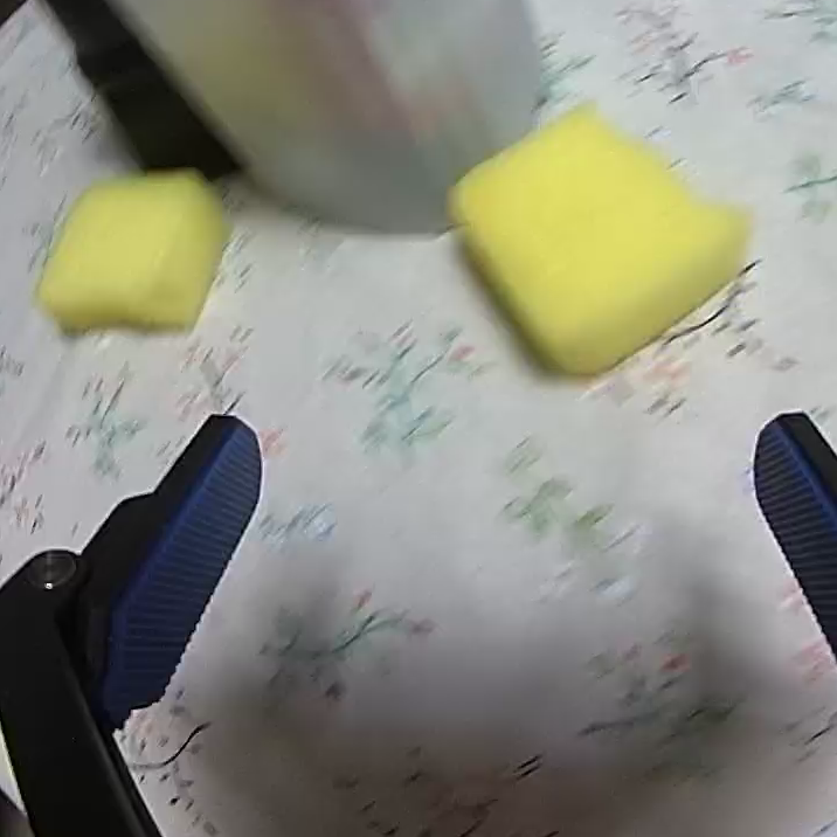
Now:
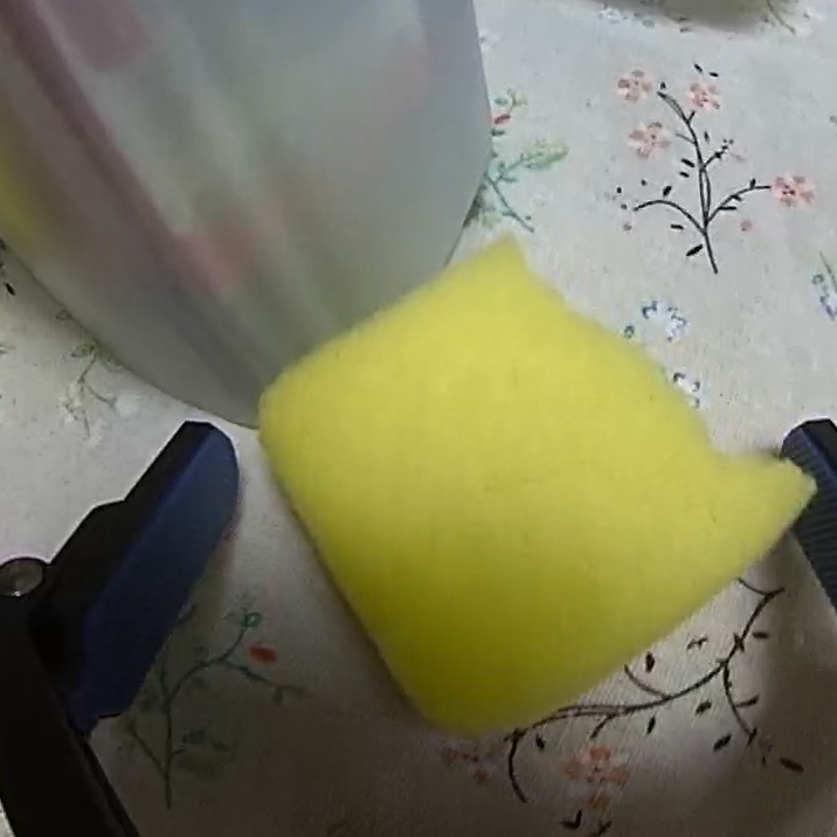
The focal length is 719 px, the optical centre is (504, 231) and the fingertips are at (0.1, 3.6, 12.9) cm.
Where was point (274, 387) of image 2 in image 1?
[452, 194]
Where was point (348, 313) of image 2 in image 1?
[487, 151]
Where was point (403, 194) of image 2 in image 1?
[505, 82]
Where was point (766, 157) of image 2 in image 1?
[718, 40]
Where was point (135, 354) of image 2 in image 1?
[358, 205]
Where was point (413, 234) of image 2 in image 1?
[509, 114]
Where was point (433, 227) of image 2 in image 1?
[518, 111]
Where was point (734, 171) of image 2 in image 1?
[698, 51]
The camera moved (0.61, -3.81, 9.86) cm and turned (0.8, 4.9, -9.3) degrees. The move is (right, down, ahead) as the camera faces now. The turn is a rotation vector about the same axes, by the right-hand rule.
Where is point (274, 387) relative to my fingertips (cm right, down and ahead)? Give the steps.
Same point in image 1: (452, 194)
Lens distortion: small
With the camera's turn undone = (452, 194) rotated by (-0.8, -4.9, 9.3) degrees = (396, 191)
Shift in y = 191 - 387 = -196 px
Pixels from centre = 191 - 231 = -40 px
Depth = (focal length * move down - pixels from centre * move ahead) / shift = (719 * (-3.81) - (-40) * 9.86) / (-196) = (-2739.39 - (-394.4)) / (-196) = -2344.99 / (-196) = 12.0 cm
Right of the camera: about -4.0 cm
Down from the camera: about 2.8 cm
Offset = (right, down, depth) - fingertips = (-4.0, 2.8, 12.0) - (0.1, 3.6, 12.9) = (-4.1, -0.8, -0.9) cm
Between the fingers? maybe
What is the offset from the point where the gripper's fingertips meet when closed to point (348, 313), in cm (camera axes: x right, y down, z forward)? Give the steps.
Same point in image 1: (487, 151)
Lens distortion: small
With the camera's turn undone = (487, 151) rotated by (-0.8, -4.9, 9.3) degrees = (438, 154)
Shift in y = 154 - 313 = -159 px
Pixels from centre = 154 - 231 = -77 px
Depth = (focal length * move down - pixels from centre * move ahead) / shift = (719 * (-3.81) - (-77) * 9.86) / (-159) = (-2739.39 - (-759.22)) / (-159) = -1980.17 / (-159) = 12.5 cm
Right of the camera = (x - centre x) * depth / focal length = (348 - 504) * 12.5 / 719 = -2.7 cm
Down from the camera = (y - centre y) * depth / focal length = (313 - 231) * 12.5 / 719 = 1.4 cm
Offset = (right, down, depth) - fingertips = (-2.7, 1.4, 12.5) - (0.1, 3.6, 12.9) = (-2.8, -2.2, -0.4) cm
Between the fingers? no
